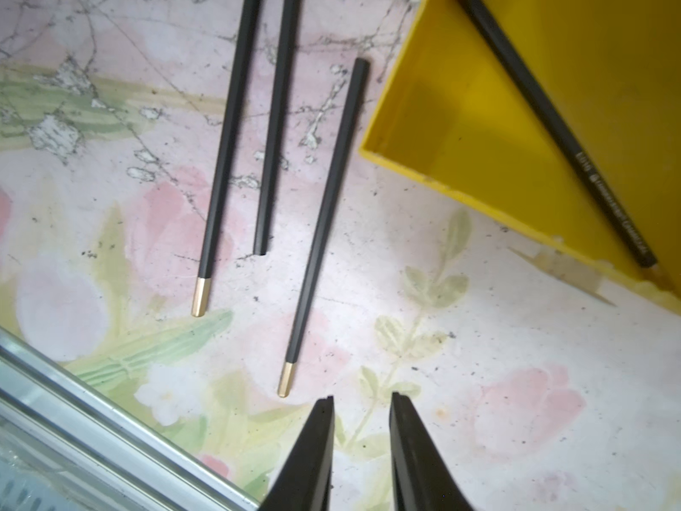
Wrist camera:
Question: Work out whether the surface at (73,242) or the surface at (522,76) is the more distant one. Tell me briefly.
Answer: The surface at (73,242) is deeper.

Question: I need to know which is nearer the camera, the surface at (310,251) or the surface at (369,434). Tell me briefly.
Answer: I'd say the surface at (310,251).

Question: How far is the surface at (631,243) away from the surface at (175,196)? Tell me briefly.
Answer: About 0.233 metres, straight-line.

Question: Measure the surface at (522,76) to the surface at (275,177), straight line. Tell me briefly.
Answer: That's roughly 0.121 metres.

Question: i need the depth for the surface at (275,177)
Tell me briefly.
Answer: It's roughly 0.149 metres from the lens.

